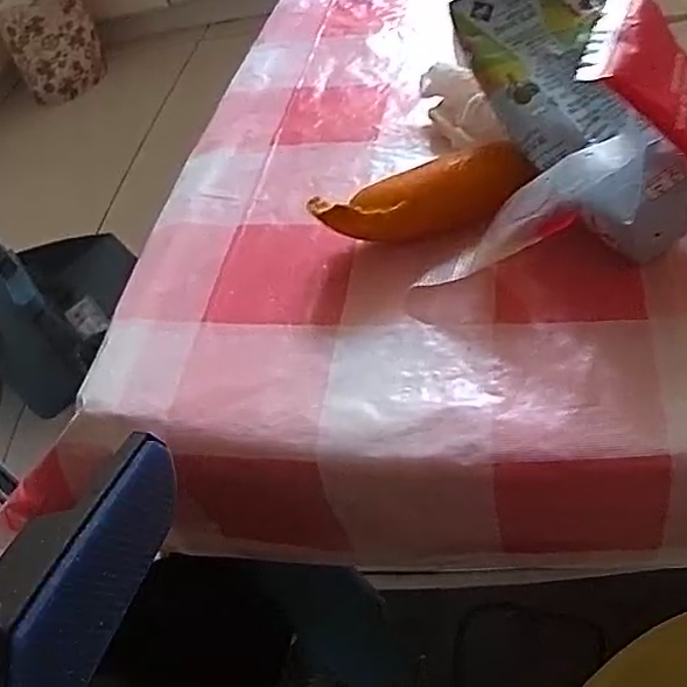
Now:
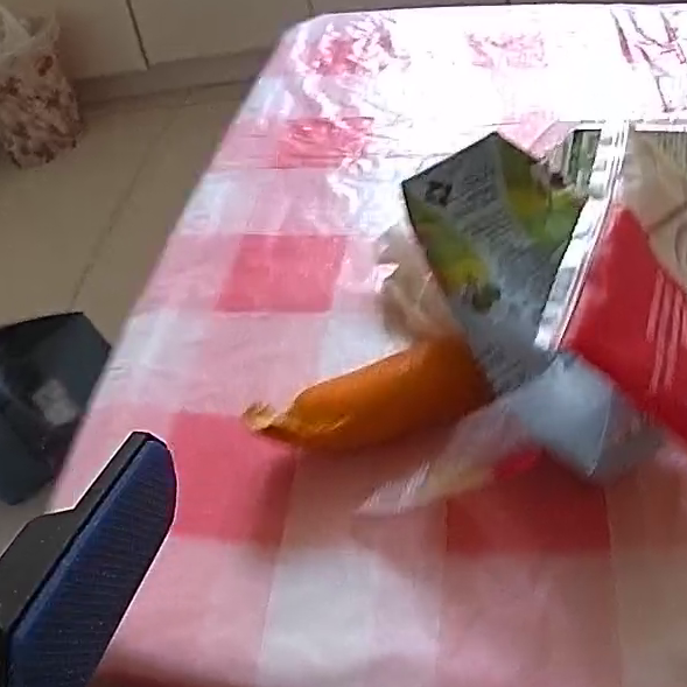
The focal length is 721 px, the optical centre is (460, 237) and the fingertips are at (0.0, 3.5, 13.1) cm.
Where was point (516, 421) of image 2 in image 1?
[558, 187]
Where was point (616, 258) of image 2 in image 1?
[642, 28]
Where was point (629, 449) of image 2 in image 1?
[661, 206]
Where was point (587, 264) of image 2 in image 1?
[618, 29]
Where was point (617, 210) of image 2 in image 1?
out of view
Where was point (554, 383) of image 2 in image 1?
[591, 154]
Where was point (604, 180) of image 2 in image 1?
out of view
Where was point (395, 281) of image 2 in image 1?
[439, 112]
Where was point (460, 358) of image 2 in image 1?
[503, 155]
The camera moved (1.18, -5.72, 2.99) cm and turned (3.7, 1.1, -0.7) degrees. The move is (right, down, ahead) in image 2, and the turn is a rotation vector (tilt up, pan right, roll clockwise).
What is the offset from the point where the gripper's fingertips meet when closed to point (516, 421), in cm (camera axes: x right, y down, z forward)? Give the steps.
Match in image 1: (558, 187)
Lens distortion: small
With the camera's turn undone = (558, 187) rotated by (-3.7, -1.1, 0.7) degrees = (544, 235)
Disparity in y = 235 - 421 = -186 px
Pixels from centre = 235 - 237 = -2 px
Depth = (focal length * move down - pixels from centre * move ahead) / disparity = (721 * (-5.72) - (-2) * 2.99) / (-186) = (-4124.12 - (-5.98)) / (-186) = -4118.14 / (-186) = 22.1 cm
Right of the camera ~ 1.7 cm
Down from the camera ~ 5.8 cm
From the fingertips = (right, down, depth) - fingertips = (1.7, 5.8, 22.1) - (0.0, 3.5, 13.1) = (1.7, 2.3, 9.0) cm
Between the fingers? no
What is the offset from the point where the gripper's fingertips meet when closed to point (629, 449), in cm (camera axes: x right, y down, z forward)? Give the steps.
Match in image 1: (661, 206)
Lens distortion: small
With the camera's turn undone = (661, 206) rotated by (-3.7, -1.1, 0.7) degrees = (646, 255)
Disparity in y = 255 - 449 = -194 px
Pixels from centre = 255 - 237 = 18 px
Depth = (focal length * move down - pixels from centre * move ahead) / disparity = (721 * (-5.72) - 18 * 2.99) / (-194) = (-4124.12 - 53.82) / (-194) = -4177.94 / (-194) = 21.5 cm
Right of the camera ~ 5.3 cm
Down from the camera ~ 6.7 cm
From the fingertips = (right, down, depth) - fingertips = (5.3, 6.7, 21.5) - (0.0, 3.5, 13.1) = (5.3, 3.2, 8.4) cm
Between the fingers? no
